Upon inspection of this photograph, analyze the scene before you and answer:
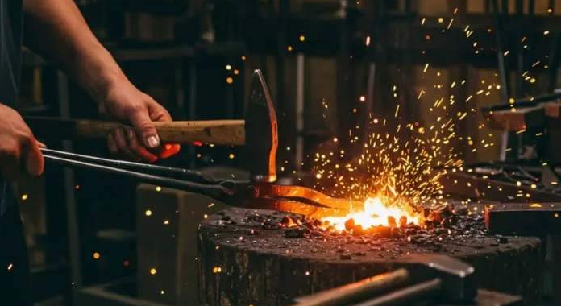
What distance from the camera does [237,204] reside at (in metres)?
2.21

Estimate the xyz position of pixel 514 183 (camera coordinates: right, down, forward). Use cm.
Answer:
(77, 10, 354)

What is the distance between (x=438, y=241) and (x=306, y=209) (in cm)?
35

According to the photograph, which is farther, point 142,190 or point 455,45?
point 455,45

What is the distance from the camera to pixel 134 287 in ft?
16.4

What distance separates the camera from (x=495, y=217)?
7.69 feet

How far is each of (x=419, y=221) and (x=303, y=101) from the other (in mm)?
3749

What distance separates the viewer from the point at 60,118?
261 cm

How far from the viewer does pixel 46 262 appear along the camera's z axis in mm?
4997

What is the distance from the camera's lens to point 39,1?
2.52 metres

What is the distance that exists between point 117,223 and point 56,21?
2.73m

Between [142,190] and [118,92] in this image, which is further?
[142,190]

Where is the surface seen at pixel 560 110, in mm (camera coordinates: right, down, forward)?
(947, -143, 3649)

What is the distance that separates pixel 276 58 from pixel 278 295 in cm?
413

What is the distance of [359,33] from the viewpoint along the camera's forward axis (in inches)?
234

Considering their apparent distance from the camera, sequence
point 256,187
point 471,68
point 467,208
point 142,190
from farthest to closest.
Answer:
point 471,68 > point 142,190 > point 467,208 > point 256,187

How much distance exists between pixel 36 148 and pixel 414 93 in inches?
162

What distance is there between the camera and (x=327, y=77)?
630 cm

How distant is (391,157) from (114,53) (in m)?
1.58

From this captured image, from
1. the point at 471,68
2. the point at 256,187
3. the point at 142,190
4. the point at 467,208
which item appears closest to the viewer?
the point at 256,187

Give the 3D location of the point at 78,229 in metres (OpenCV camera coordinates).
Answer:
(-0.94, 0.35, 5.02)

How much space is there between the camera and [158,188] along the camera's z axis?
14.8 feet

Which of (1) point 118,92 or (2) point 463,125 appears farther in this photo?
(2) point 463,125
